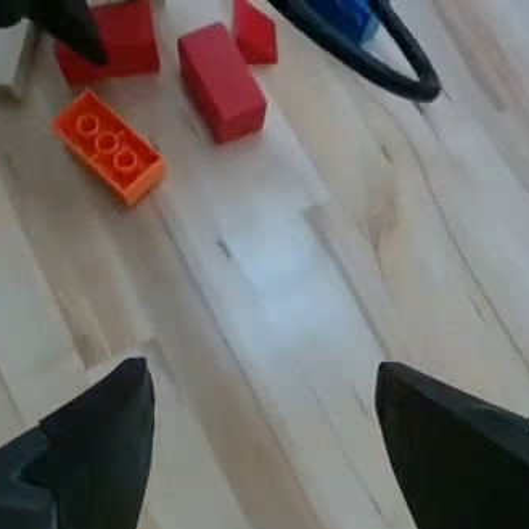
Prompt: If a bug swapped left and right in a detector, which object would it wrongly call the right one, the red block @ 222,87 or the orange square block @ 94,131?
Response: the orange square block

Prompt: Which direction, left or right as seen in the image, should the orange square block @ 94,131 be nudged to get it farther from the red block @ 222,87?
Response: left

